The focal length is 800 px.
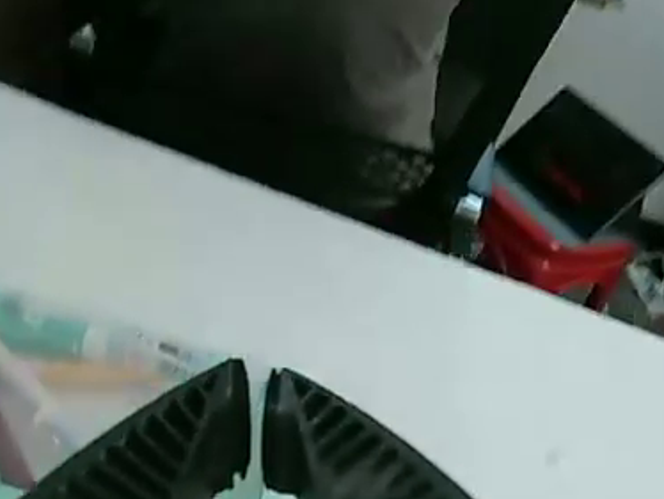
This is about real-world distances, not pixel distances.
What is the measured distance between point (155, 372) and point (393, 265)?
0.724 feet

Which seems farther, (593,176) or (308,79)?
(593,176)

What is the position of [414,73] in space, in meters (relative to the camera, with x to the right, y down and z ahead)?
(0.090, -0.192, 0.882)

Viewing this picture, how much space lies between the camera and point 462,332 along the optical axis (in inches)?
21.94

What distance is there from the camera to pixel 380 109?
90.7 centimetres

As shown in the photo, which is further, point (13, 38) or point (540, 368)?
point (13, 38)

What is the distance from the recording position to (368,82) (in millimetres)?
879

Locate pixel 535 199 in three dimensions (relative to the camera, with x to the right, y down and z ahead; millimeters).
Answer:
(346, -84, 1375)

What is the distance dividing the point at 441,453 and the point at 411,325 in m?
0.106

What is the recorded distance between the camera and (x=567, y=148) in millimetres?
1397

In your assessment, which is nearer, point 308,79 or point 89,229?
point 89,229

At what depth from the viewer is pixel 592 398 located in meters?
0.549

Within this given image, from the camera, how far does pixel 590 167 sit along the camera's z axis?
1.367m

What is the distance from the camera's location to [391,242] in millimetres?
608

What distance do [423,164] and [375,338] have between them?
0.465m

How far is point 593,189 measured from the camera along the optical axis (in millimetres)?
1357

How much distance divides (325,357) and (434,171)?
1.544 ft

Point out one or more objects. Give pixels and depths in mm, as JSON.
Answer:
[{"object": "chair", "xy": [311, 39], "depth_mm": 838}]
